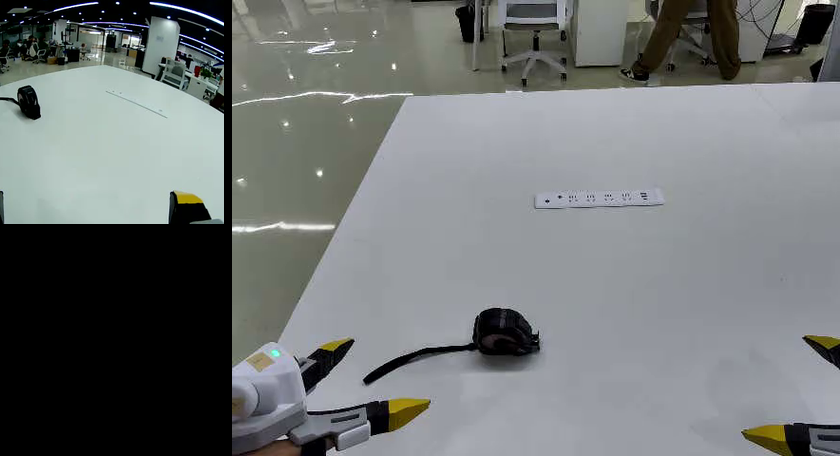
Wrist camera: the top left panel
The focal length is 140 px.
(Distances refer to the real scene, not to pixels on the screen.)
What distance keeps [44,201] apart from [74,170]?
0.088 meters

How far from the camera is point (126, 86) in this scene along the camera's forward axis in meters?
0.803

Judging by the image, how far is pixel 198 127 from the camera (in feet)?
1.764

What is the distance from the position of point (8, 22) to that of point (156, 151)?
7733 millimetres

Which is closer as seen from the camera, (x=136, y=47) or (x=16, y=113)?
(x=16, y=113)

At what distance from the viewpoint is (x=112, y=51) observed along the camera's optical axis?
6463mm

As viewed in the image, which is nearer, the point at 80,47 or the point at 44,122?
the point at 44,122

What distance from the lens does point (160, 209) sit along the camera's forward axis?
205mm

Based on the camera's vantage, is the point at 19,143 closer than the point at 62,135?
Yes

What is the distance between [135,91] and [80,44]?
221.21 inches

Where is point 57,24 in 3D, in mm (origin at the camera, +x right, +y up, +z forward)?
(-2320, 4324, 5375)

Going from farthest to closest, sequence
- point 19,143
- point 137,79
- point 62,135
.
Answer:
point 137,79 → point 62,135 → point 19,143

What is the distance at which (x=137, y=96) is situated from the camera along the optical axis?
0.678m

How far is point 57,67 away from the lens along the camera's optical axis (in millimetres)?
4230

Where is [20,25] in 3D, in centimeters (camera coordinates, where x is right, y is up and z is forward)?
(-408.7, 445.1, 479.2)

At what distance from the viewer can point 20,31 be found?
490.9 cm

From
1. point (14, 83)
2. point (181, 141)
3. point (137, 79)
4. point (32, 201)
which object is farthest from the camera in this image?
point (137, 79)

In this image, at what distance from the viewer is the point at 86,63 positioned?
4.874m

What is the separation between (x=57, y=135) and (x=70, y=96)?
0.843 ft

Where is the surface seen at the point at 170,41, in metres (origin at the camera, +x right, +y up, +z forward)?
(2.537, 2.925, 4.918)

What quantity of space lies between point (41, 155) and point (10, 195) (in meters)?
0.116

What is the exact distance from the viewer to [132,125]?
0.438 meters

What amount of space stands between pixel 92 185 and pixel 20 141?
0.206 metres
